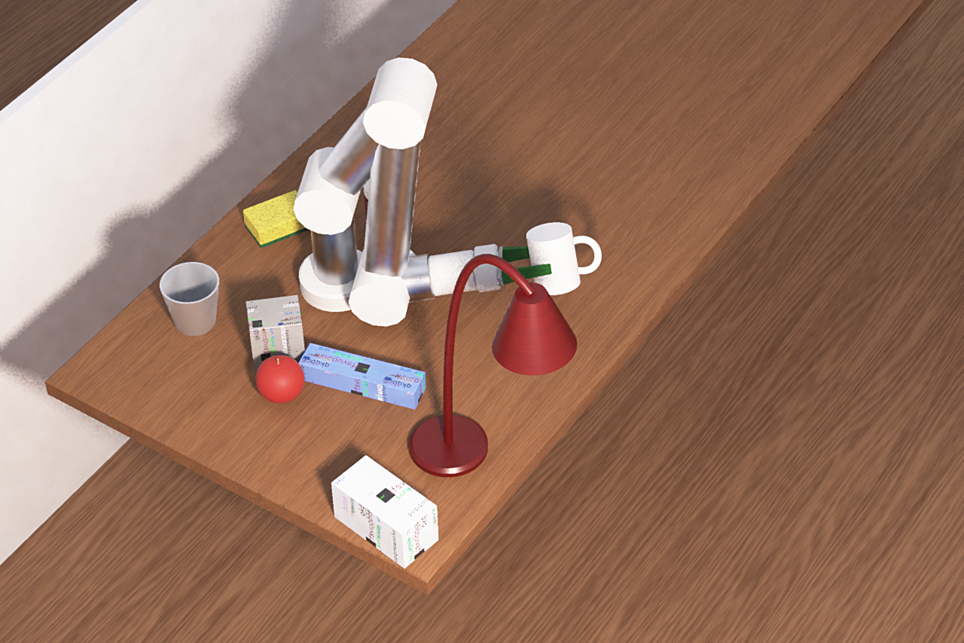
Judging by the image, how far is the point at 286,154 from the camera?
411.0cm

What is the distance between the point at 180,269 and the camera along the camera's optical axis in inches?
132.42

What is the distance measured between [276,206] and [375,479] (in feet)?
2.00

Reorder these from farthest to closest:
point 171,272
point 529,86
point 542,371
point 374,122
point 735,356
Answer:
point 735,356 > point 529,86 > point 171,272 > point 374,122 > point 542,371

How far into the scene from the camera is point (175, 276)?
3366 millimetres

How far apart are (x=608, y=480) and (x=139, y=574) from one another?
81.3 cm

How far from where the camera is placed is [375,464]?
10.145 ft

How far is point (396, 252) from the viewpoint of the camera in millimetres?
3277

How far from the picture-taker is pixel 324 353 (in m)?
3.29

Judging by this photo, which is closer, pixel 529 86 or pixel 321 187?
pixel 321 187

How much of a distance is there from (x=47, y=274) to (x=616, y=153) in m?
0.92

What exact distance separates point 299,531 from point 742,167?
97.3cm

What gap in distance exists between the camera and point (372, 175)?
321.7 cm

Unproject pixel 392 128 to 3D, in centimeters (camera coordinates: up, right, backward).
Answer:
(26.4, -12.2, -313.1)

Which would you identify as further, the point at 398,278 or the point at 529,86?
the point at 529,86

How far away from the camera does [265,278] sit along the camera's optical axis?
3.45m

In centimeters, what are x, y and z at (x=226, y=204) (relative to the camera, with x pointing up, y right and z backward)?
(20.4, -44.6, -400.2)
